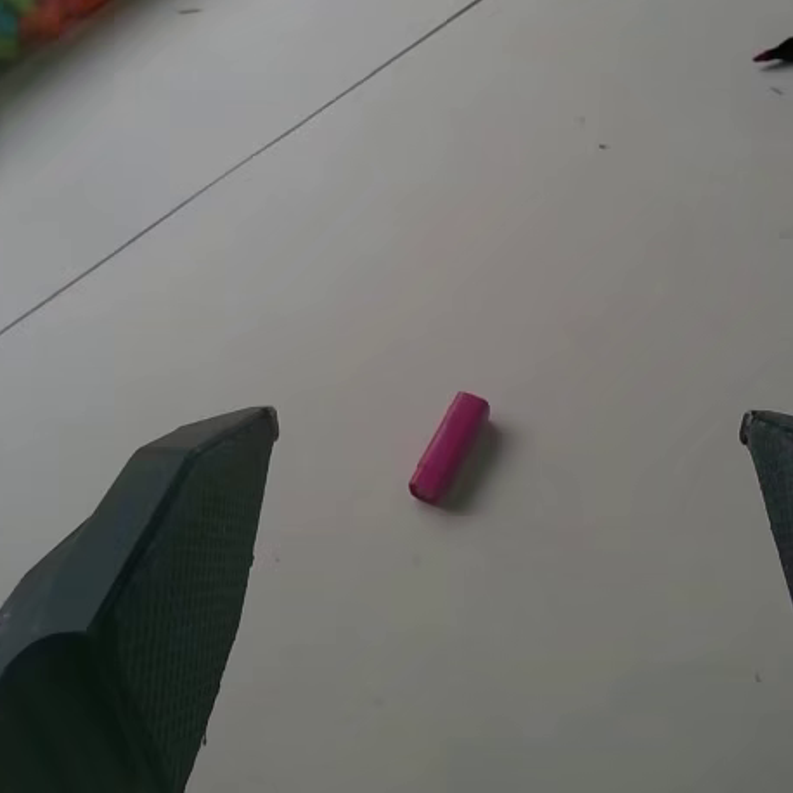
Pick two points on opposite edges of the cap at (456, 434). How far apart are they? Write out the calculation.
True span ~ 3.5 cm
Edge pixels: (421, 501), (477, 397)
Apparent span = sqrt((477 - 421)**2 + (501 - 397)**2) = 118 px
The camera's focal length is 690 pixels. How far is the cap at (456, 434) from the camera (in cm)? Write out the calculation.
Depth = focal length * true span / apparent span = 690 * 3.5 / 118 = 20.5 cm
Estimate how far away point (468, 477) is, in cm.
19.2
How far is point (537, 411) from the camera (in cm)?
20.3
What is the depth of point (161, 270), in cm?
25.9
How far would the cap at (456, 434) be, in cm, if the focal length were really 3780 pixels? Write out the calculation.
Depth = focal length * true span / apparent span = 3780 * 3.5 / 118 = 112.1 cm
